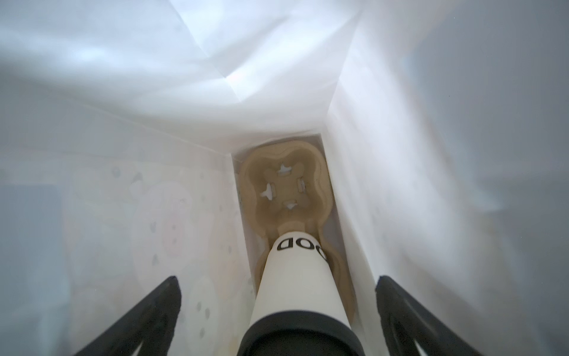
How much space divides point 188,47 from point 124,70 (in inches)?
1.13

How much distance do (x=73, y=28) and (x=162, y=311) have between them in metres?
0.097

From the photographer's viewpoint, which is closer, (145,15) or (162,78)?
(145,15)

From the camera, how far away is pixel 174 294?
0.295 ft

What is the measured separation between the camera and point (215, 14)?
65mm

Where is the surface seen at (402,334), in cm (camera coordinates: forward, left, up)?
(7.9, -5.0, -6.0)

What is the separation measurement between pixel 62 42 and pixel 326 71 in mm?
99

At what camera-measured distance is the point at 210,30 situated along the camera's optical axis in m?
0.070

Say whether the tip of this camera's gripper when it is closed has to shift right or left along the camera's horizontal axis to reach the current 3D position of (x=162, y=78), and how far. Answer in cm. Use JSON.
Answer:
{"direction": "left", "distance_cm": 5.1}

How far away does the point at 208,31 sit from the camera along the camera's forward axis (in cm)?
7.1

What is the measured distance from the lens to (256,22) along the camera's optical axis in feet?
0.226

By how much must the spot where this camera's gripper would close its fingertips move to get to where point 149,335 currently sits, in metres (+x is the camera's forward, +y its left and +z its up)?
(-0.019, 0.047, -0.008)

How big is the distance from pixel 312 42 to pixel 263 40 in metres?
0.019

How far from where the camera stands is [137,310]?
0.236 feet

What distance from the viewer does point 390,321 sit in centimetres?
8.4

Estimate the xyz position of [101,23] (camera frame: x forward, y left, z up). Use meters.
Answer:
(0.062, 0.055, 0.043)

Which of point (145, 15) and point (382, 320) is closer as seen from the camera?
point (145, 15)

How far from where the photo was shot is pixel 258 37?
0.246 feet

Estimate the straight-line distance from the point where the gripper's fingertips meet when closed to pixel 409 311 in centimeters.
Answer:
5.3

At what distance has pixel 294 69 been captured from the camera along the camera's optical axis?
9.3 centimetres

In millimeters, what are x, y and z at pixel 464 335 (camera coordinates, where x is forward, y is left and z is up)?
(90, -84, -69)

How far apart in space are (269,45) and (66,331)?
136 mm

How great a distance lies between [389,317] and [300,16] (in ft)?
0.379
